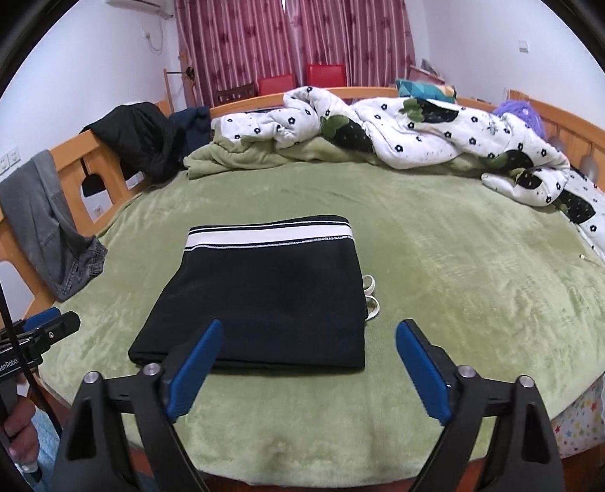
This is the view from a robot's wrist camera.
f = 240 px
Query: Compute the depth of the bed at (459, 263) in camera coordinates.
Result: 36.2 cm
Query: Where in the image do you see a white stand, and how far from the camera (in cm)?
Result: white stand not found
